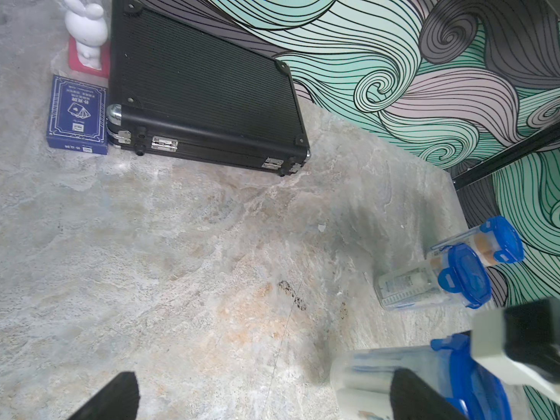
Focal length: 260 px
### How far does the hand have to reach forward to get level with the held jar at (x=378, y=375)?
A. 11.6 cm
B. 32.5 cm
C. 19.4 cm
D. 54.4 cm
A

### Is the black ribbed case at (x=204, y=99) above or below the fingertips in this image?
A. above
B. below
A

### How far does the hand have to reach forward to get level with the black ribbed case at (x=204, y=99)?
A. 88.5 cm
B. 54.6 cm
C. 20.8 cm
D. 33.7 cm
D

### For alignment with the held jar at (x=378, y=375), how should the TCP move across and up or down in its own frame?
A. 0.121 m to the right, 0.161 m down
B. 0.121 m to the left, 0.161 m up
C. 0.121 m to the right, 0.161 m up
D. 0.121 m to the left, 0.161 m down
A

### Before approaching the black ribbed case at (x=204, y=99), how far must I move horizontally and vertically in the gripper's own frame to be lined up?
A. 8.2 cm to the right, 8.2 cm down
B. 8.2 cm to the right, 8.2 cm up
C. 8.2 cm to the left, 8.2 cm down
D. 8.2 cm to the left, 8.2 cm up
D

